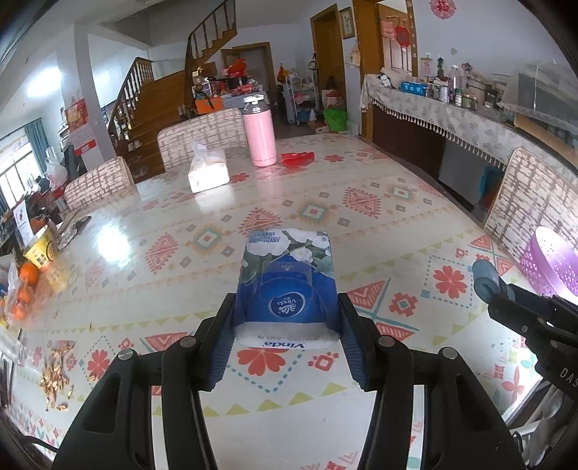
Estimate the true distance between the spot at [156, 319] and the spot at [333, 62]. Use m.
3.930 m
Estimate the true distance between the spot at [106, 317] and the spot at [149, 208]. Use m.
0.324 m
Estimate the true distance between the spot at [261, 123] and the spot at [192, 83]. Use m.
2.863 m
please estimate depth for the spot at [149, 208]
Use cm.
49.4 cm
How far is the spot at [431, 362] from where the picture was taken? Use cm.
6.1 cm
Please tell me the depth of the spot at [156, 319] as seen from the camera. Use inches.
9.9 in
